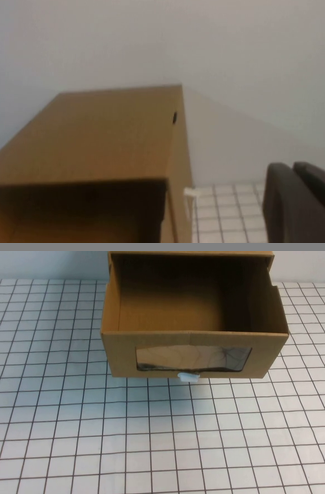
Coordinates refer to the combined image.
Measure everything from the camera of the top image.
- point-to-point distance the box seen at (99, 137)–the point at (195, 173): 34.8cm
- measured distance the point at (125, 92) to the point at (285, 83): 31.8cm
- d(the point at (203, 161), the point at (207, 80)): 20.5cm
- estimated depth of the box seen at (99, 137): 50.5cm
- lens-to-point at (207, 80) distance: 67.1cm
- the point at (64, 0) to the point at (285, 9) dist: 39.2cm
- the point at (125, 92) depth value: 67.3cm
